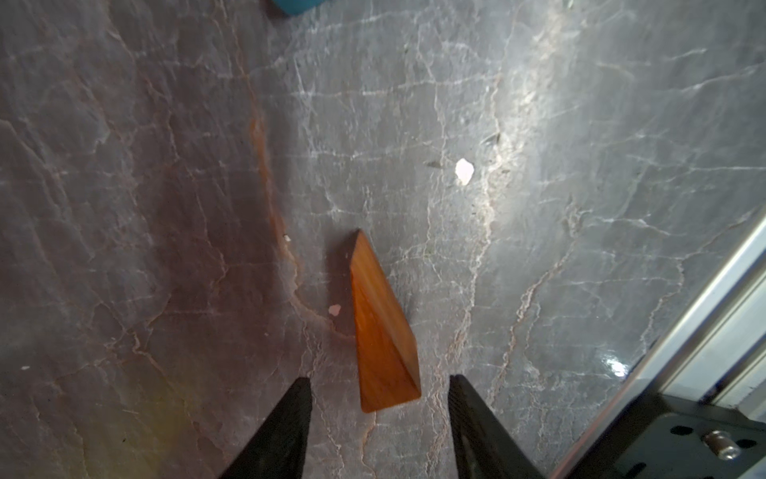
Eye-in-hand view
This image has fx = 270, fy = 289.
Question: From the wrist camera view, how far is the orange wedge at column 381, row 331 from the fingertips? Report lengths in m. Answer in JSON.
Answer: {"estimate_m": 0.021}

